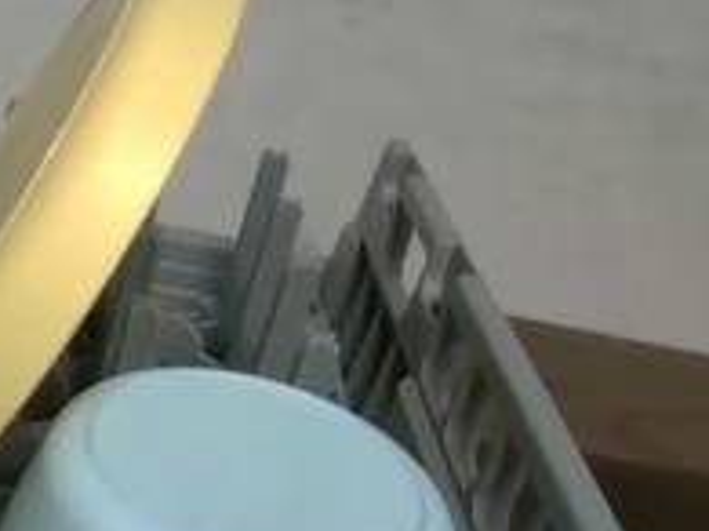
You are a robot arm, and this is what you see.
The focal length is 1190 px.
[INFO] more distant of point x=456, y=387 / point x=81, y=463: point x=456, y=387
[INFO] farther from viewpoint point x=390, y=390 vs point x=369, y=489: point x=390, y=390
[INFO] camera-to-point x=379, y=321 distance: 476mm
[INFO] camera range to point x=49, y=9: 563mm
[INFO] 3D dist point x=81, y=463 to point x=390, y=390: 203mm
